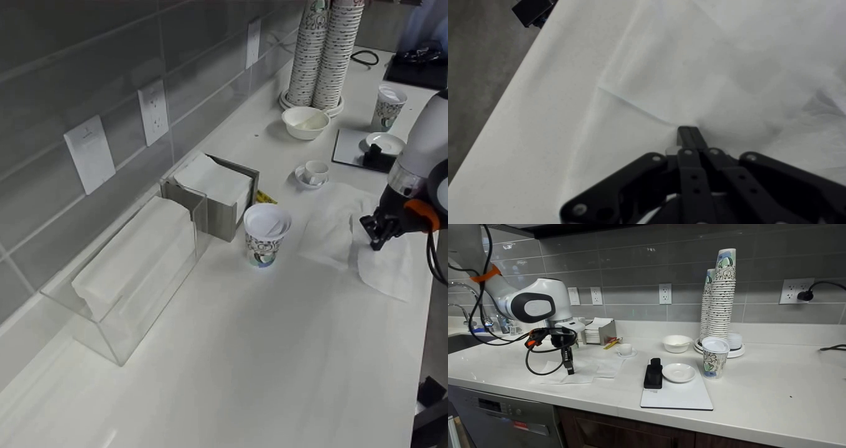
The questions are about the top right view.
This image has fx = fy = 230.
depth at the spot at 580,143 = 0.17m
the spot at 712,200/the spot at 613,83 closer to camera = The spot at 712,200
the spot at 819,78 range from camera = 0.15m
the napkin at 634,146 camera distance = 0.17m
